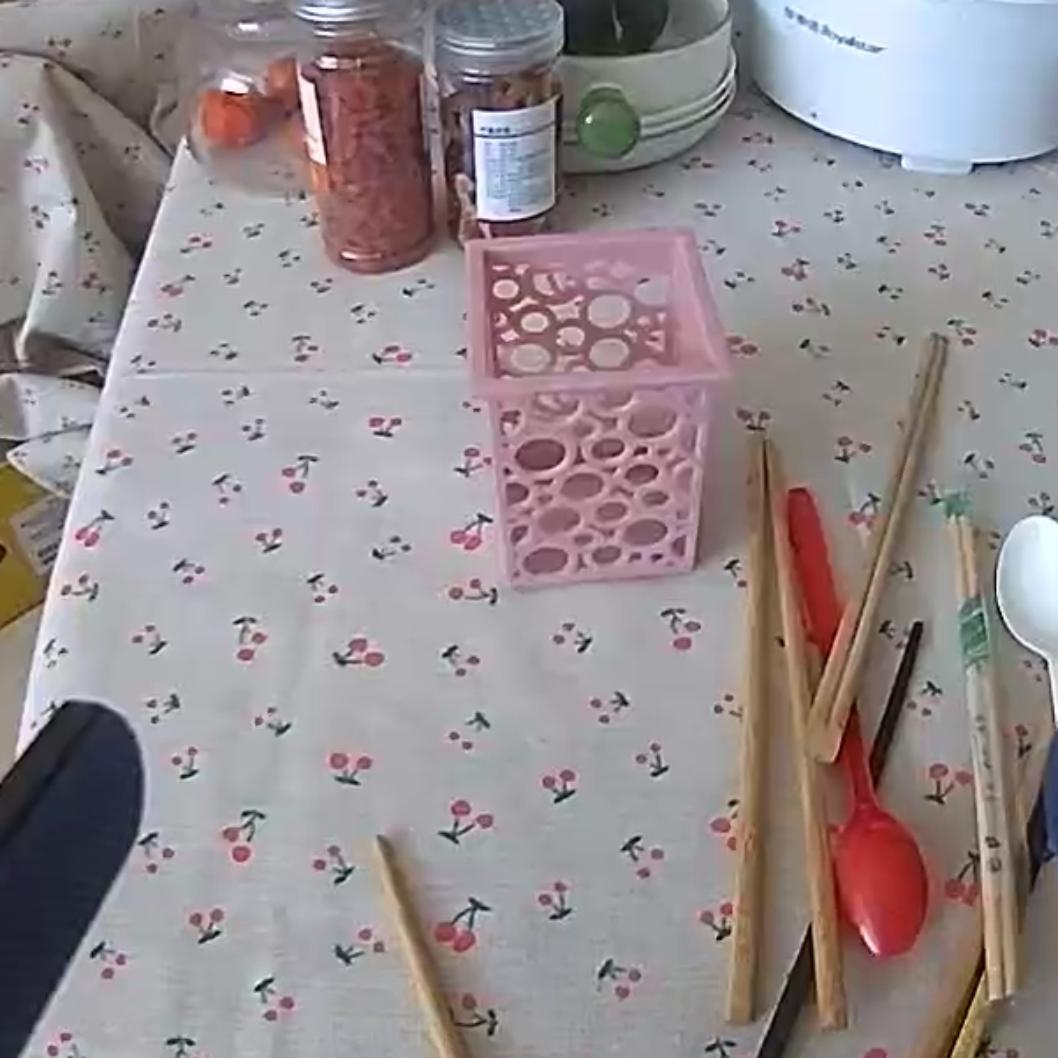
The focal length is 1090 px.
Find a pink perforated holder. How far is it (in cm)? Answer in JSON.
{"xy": [641, 377], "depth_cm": 31.2}
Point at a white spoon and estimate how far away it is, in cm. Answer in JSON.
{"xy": [1043, 567], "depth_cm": 36.4}
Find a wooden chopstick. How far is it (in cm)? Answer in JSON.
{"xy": [817, 727], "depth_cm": 31.9}
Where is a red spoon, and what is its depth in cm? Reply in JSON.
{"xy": [877, 854], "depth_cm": 28.3}
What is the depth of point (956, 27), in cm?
51.1
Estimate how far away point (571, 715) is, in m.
0.340
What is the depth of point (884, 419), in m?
0.443
